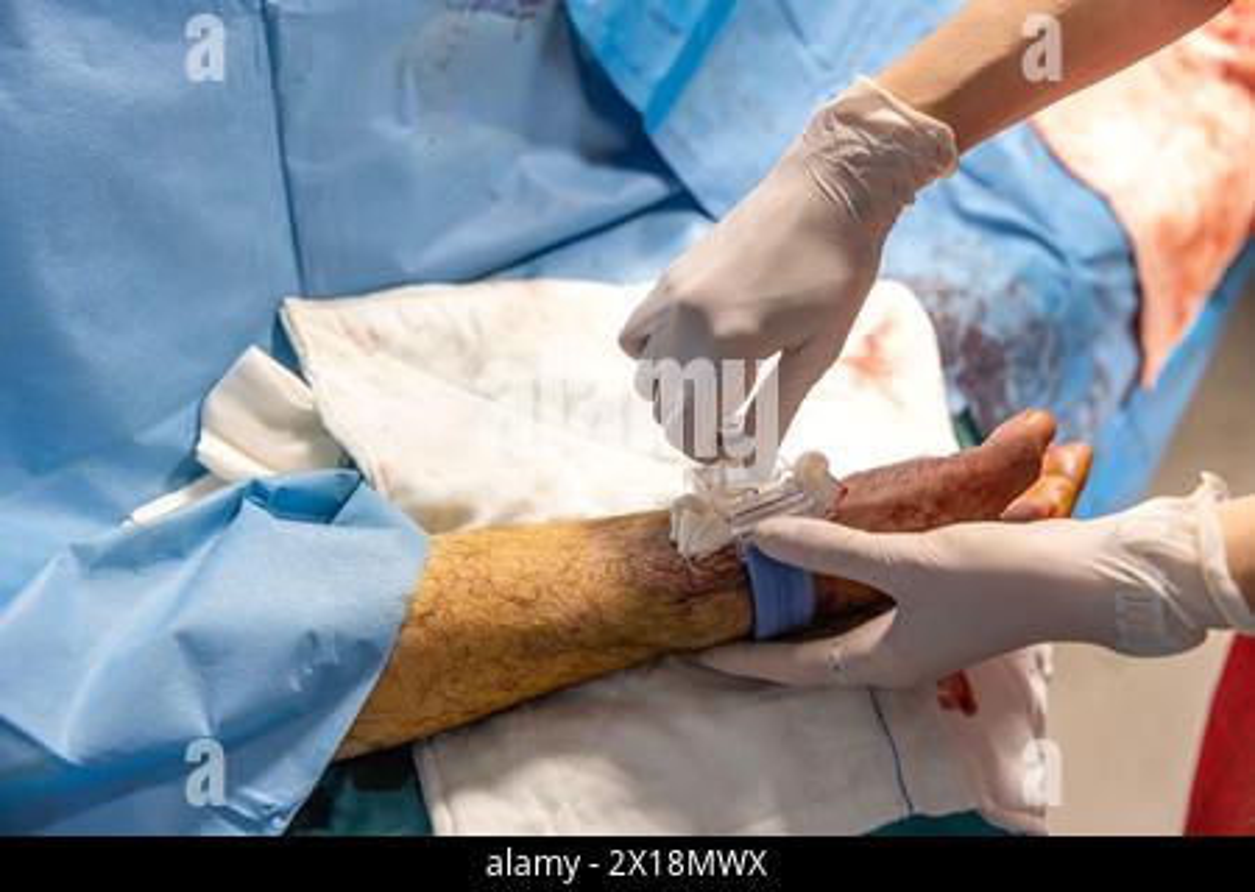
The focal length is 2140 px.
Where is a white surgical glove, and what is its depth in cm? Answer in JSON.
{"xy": [787, 263], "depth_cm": 85.3}
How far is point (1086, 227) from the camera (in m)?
1.139
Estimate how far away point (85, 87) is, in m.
0.886
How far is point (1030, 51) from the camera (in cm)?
87.5
